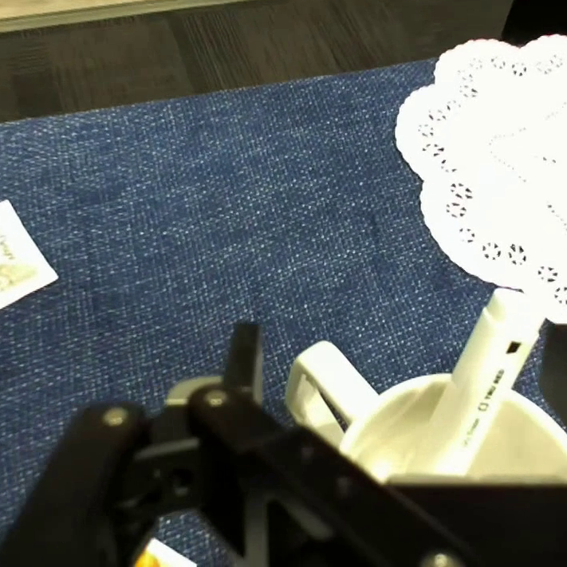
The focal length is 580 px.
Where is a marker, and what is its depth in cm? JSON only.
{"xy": [505, 332], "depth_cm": 18.7}
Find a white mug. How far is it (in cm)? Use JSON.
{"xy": [530, 452], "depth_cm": 22.1}
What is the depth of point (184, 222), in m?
0.33
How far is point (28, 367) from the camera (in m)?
0.28
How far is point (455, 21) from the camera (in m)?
1.83
